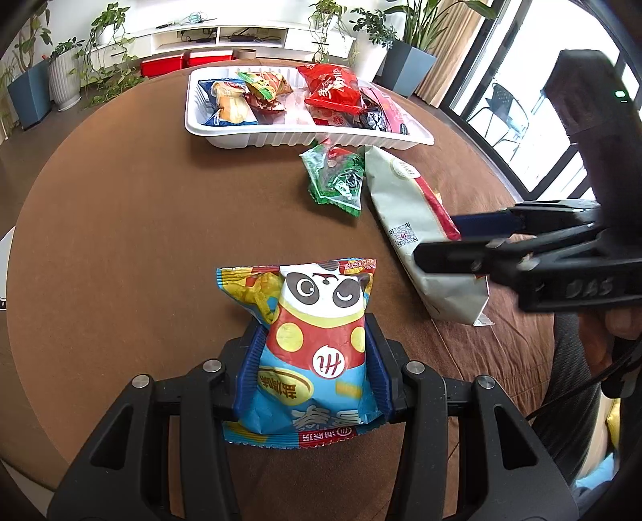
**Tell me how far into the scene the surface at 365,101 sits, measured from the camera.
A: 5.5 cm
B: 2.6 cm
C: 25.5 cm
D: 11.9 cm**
C

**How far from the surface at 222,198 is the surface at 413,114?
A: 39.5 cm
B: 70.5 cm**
A

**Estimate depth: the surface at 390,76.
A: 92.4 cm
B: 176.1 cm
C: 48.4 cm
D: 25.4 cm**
B

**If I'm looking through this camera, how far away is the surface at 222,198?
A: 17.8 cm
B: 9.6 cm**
A

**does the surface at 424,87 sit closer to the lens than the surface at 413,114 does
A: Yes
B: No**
B

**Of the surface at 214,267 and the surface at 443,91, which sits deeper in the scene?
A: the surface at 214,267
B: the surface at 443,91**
B

